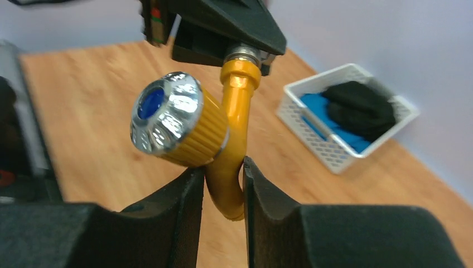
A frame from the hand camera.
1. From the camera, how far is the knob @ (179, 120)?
0.099 m.
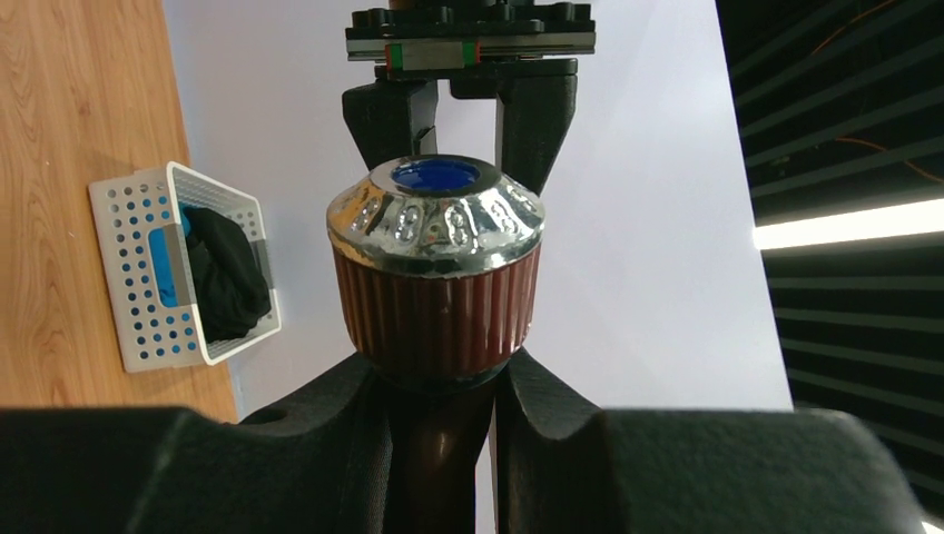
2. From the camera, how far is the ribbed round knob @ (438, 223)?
0.072 m.
